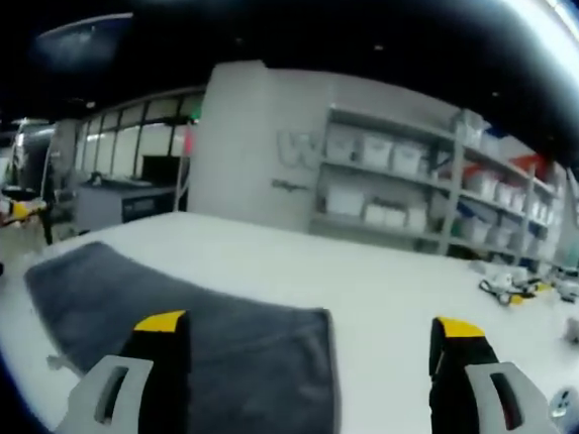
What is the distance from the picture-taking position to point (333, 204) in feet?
7.33

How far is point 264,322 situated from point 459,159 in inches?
92.97

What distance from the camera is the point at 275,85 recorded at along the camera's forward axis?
2.46 metres

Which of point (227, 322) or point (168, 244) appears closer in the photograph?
point (227, 322)

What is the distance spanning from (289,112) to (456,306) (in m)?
2.66

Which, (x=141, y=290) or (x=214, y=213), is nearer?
(x=141, y=290)

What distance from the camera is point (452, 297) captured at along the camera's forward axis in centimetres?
47.2

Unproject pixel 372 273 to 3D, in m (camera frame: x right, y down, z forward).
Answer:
(0.266, 0.181, 0.640)

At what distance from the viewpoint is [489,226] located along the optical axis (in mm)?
1809

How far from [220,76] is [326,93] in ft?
4.97

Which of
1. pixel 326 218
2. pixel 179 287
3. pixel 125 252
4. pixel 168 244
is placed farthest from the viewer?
pixel 326 218

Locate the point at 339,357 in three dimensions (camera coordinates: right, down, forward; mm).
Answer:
(72, 216, 271)

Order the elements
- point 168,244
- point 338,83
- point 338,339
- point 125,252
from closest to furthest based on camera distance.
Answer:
point 338,339
point 125,252
point 168,244
point 338,83

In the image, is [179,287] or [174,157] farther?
[174,157]

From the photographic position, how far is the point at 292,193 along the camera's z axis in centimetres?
265.8

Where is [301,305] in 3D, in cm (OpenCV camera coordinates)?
(2.3, 18.3, 41.7)

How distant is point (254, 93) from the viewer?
2502mm

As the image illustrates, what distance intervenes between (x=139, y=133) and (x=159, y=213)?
8.118ft

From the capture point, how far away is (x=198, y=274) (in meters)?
0.48

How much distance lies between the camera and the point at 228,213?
109.51 inches

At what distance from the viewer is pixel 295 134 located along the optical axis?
255.0cm

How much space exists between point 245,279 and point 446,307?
53.2 centimetres

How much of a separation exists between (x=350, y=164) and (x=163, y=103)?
378.6cm
